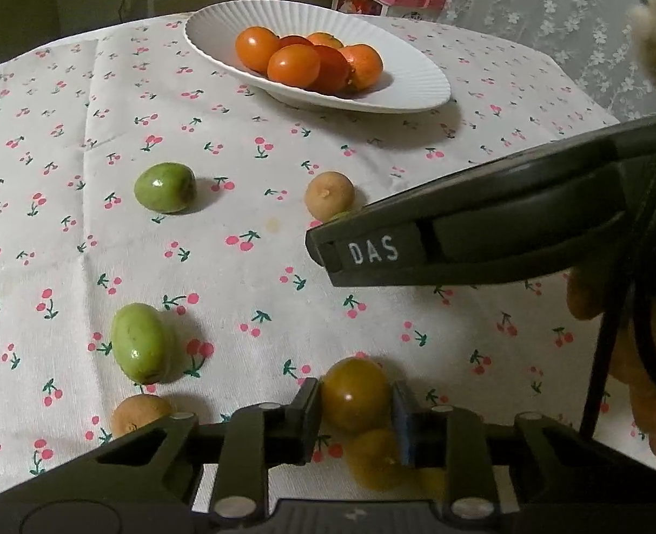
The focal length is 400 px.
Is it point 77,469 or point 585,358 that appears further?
point 585,358

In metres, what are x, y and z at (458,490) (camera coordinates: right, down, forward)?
(0.023, 0.040, 0.062)

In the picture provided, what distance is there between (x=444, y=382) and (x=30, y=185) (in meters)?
0.27

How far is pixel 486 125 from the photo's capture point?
1.043 ft

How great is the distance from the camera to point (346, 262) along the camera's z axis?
10.8 centimetres

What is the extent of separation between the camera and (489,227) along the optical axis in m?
0.07

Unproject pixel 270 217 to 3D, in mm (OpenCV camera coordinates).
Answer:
(-31, -27, 217)

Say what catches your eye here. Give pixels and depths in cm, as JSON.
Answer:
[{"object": "cherry-print tablecloth", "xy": [237, 262], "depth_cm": 19.7}, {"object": "brownish-yellow tomato", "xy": [353, 392], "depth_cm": 13.6}, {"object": "white ribbed plate", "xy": [410, 73], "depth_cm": 31.2}]

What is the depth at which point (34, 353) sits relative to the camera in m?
0.15

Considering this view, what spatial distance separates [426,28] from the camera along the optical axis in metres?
0.45

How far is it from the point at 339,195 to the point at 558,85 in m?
0.42

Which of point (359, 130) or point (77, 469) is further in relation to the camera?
point (359, 130)

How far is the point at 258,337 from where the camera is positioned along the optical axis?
0.577 ft

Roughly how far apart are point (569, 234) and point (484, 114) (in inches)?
12.48

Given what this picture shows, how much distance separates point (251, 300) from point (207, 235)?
0.05m

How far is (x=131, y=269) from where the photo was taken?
0.19 metres

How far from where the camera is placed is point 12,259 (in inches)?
6.93
